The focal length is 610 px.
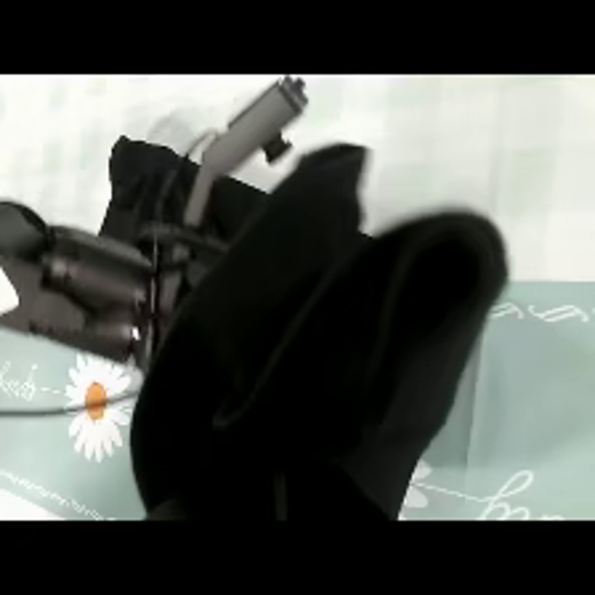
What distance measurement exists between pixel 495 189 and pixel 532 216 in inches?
1.14

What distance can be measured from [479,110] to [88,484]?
506 mm

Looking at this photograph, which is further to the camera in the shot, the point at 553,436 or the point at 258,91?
the point at 258,91

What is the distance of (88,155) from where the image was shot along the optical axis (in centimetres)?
67.2

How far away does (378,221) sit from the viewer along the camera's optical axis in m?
0.424

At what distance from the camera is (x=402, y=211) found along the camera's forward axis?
0.412 meters

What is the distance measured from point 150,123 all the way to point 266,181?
0.580 feet

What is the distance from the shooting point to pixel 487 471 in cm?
36.5

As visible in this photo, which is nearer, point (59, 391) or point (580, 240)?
point (580, 240)

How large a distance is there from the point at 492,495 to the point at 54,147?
610mm

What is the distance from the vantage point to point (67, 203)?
0.691 meters

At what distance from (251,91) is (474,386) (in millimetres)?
308

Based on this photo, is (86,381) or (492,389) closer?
(492,389)

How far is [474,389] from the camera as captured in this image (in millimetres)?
374

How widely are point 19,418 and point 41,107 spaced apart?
1.248ft

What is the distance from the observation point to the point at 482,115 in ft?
1.252

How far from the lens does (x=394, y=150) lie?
0.417 metres

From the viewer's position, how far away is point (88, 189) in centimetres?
66.4

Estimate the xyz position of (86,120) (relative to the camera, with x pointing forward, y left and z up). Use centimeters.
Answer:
(67.9, 19.2, 23.4)

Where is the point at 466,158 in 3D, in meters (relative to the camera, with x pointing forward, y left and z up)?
(0.386, -0.132, 0.109)

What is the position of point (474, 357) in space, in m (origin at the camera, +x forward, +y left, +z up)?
(0.375, -0.133, -0.016)
